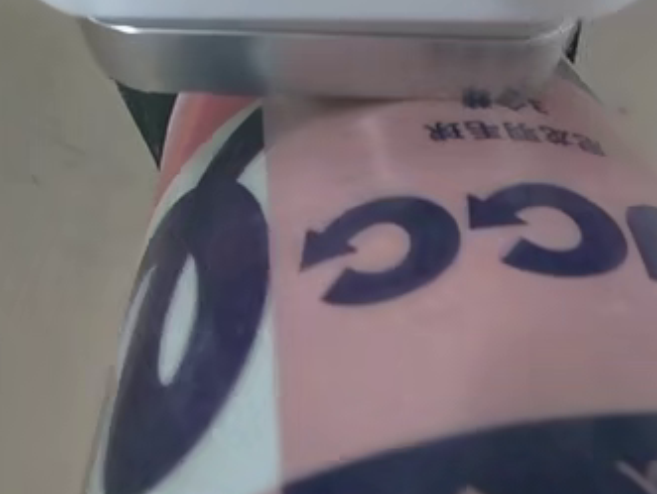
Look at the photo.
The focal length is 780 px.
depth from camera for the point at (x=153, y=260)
9.4 cm.
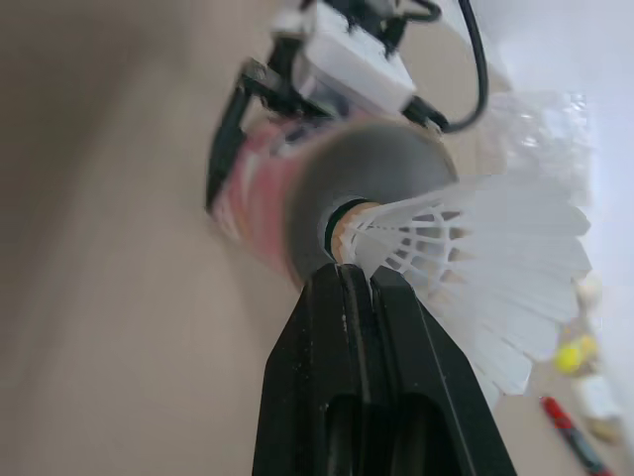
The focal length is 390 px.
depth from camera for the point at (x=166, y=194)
21.9 cm.
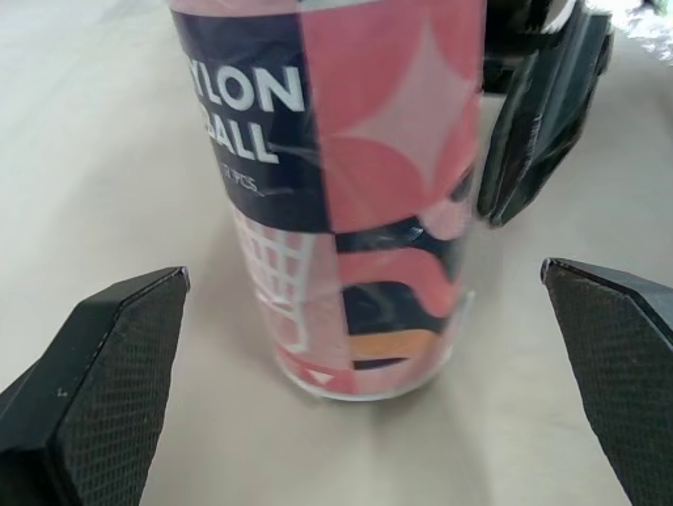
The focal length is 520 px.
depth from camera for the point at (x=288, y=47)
8.3 cm.
